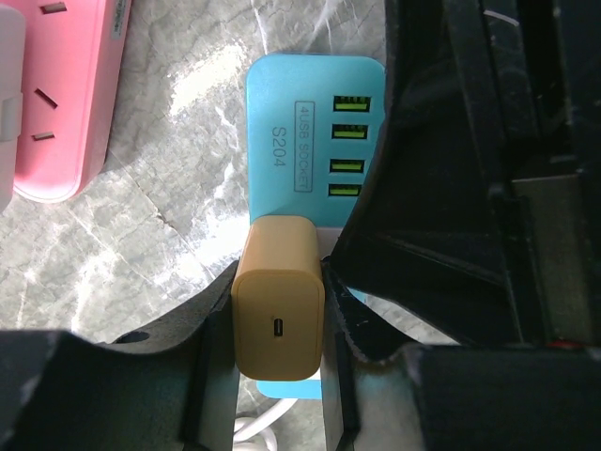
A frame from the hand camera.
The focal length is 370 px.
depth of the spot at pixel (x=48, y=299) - 19.8 cm
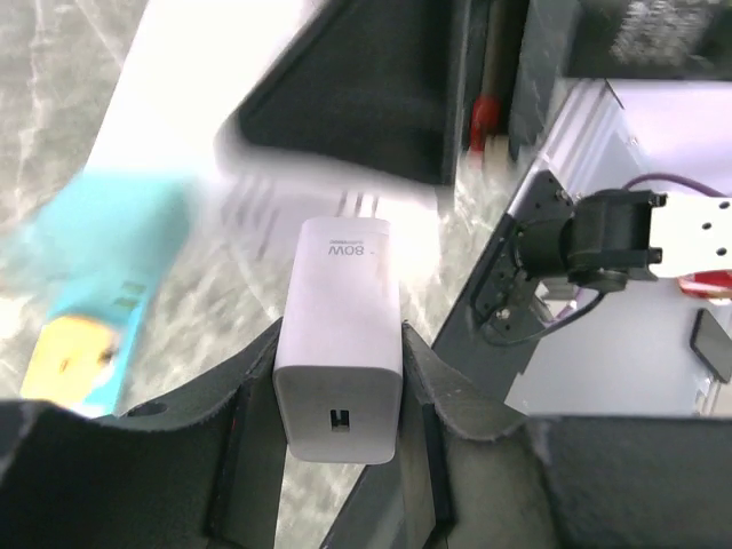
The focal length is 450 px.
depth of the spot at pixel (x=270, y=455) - 10.9 cm
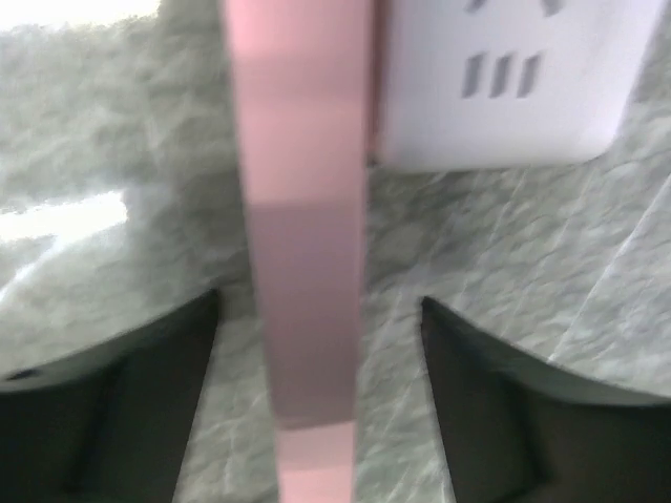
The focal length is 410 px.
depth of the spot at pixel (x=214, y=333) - 14.5 cm
